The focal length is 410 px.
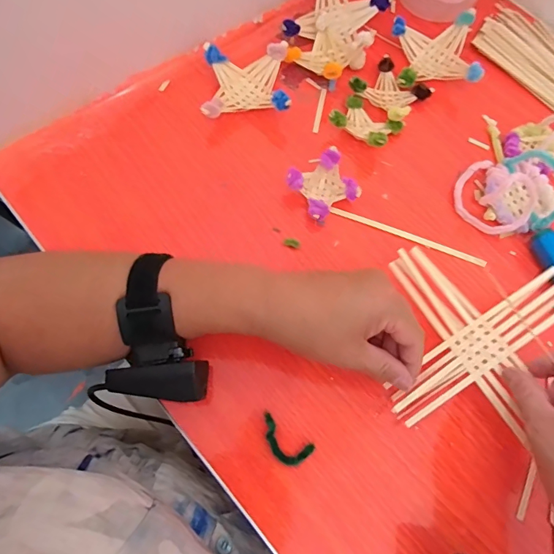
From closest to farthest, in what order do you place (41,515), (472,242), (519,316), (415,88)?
(41,515)
(519,316)
(472,242)
(415,88)

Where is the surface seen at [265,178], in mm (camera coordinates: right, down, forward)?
(-12, -99, 413)

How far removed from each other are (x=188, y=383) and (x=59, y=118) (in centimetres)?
28.4

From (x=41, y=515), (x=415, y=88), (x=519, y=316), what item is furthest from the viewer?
(x=415, y=88)

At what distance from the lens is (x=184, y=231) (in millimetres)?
379

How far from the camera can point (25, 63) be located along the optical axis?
0.343 meters

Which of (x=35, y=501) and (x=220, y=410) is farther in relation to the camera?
(x=220, y=410)

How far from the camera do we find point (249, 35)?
463 mm

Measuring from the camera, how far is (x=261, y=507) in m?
0.304

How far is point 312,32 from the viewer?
45.1cm

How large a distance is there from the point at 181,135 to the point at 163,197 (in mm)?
79

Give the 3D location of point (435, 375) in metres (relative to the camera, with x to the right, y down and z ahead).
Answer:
(0.124, 0.077, 0.323)

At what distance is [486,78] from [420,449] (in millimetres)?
402

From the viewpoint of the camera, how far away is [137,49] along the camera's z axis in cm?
41.1

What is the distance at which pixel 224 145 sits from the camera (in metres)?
0.429

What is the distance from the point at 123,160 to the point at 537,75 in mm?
458

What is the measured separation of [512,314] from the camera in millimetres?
330

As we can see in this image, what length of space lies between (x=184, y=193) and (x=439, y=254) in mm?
249

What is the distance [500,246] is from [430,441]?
0.633ft

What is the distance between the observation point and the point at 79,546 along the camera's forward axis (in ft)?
0.619

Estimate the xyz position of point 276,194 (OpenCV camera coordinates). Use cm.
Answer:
(0.0, -8.1, 40.3)

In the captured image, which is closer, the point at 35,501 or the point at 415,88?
the point at 35,501

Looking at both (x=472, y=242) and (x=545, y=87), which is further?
(x=545, y=87)
